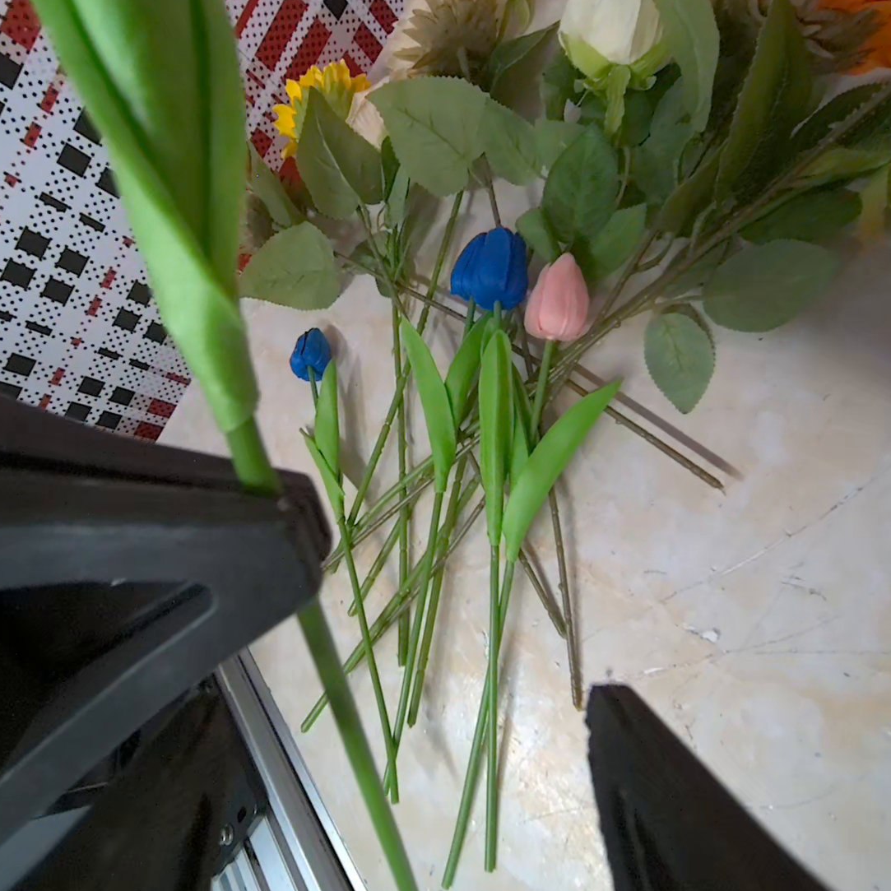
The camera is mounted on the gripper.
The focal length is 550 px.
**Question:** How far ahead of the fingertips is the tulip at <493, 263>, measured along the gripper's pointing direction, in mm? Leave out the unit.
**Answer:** 267

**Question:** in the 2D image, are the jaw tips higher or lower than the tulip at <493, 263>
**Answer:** lower

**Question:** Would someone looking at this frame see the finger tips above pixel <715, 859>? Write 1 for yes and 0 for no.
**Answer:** 1

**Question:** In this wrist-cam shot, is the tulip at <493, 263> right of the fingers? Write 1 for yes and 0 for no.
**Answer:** 1

